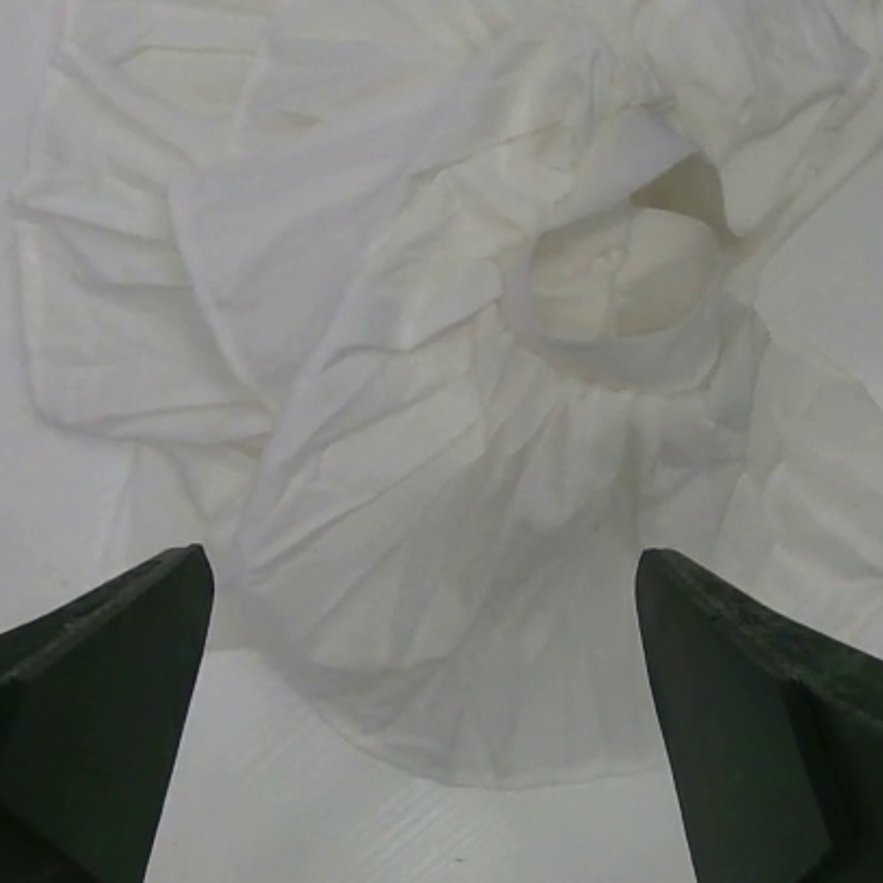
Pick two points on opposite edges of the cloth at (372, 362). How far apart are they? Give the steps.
Real span: about 32.3 cm
Edges: (31, 362), (825, 362)
Span in the image = 825 - 31 = 794 px
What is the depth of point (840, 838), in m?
0.075
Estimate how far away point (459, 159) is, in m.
0.270
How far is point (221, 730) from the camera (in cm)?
33.3
